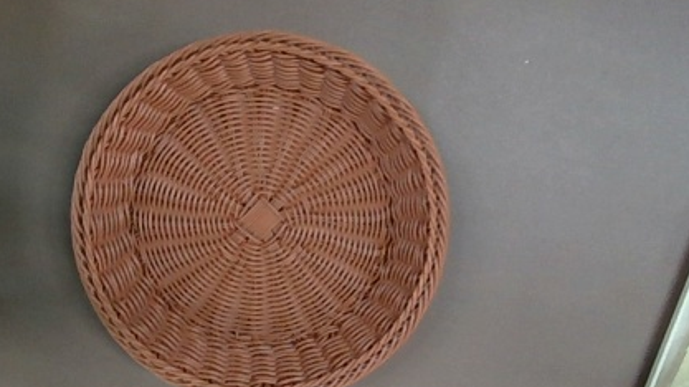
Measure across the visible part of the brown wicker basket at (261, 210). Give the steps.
Real span ≈ 29.2 cm
Opposite edges: (73, 219), (448, 219)
Apparent span = 448 - 73 = 375 px
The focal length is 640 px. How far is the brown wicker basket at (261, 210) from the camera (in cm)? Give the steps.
Distance = focal length × real span / apparent span = 640 × 29.2 / 375 = 49.8 cm
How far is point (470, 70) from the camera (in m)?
0.531
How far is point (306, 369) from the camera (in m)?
0.529
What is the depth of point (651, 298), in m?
0.560
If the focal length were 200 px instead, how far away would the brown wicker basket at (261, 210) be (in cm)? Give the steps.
Distance = focal length × real span / apparent span = 200 × 29.2 / 375 = 15.6 cm
